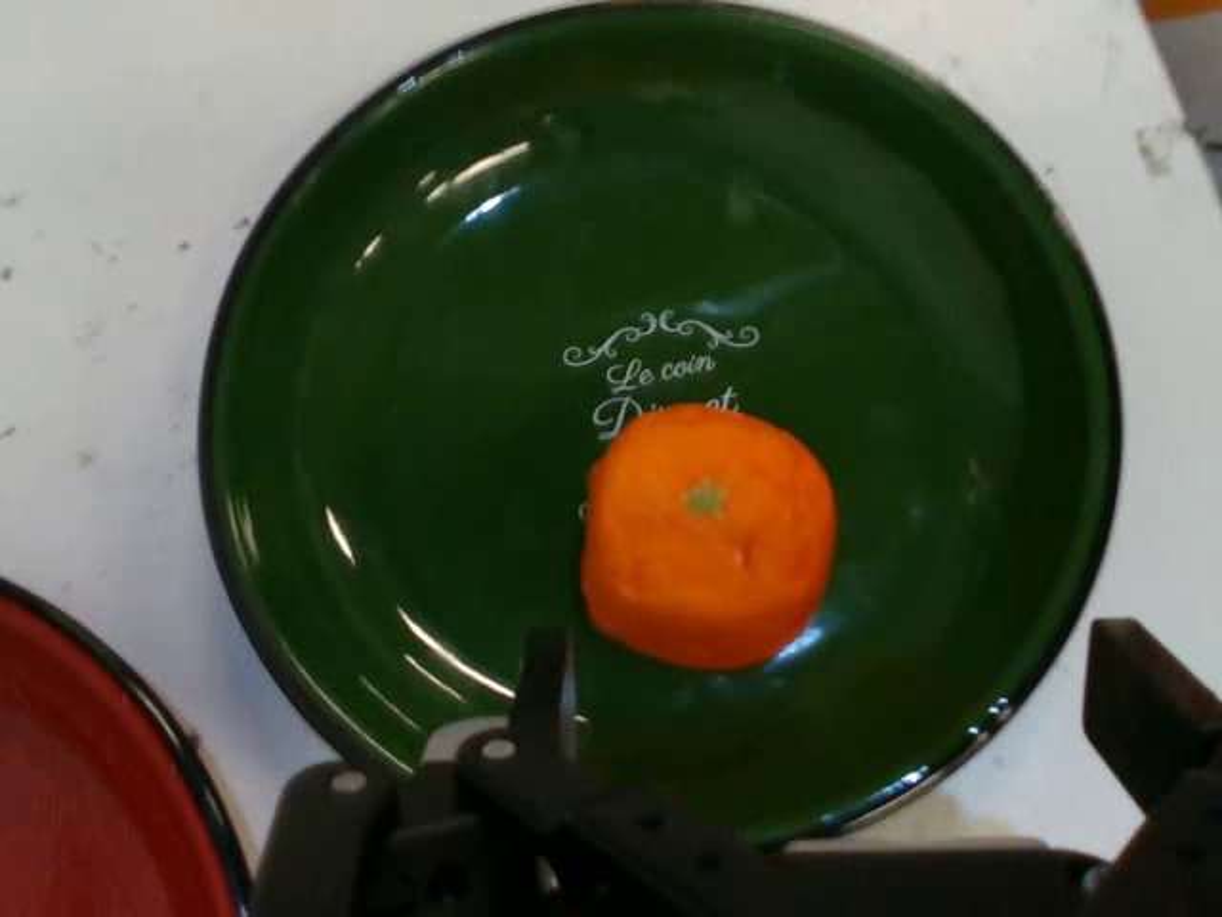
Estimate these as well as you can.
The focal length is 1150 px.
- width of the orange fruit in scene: 6 cm
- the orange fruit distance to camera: 25 cm
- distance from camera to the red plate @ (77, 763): 28 cm
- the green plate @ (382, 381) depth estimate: 31 cm
